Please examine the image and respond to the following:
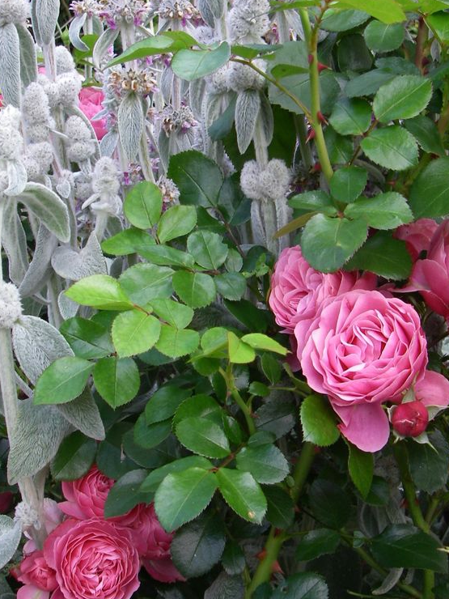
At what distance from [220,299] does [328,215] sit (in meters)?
0.19

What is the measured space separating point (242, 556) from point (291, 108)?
0.37 m

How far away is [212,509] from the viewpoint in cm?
62

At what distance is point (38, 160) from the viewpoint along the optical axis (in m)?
0.66

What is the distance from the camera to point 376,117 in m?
0.56

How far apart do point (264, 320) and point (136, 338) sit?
0.54 feet

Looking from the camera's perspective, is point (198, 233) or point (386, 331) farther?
point (198, 233)

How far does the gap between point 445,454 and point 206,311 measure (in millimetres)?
233

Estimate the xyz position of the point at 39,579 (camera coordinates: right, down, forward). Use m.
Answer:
(-0.15, 0.23, 0.63)

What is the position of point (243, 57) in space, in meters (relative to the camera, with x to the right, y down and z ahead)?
(0.01, -0.19, 0.60)

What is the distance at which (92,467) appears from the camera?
2.25 ft

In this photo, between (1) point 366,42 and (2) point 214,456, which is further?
(1) point 366,42

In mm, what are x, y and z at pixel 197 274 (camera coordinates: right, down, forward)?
(-21, -19, 585)

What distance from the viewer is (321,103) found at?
2.10 feet

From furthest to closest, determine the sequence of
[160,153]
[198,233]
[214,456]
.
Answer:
[160,153]
[198,233]
[214,456]

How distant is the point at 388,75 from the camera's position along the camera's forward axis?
60 centimetres

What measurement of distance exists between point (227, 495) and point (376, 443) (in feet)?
0.36

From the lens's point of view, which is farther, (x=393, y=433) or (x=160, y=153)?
(x=160, y=153)

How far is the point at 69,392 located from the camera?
0.54 m

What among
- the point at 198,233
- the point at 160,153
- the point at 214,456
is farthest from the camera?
the point at 160,153

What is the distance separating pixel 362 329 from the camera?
0.54 m

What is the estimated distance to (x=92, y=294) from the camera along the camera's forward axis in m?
0.53

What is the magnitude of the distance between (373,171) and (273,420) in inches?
9.1
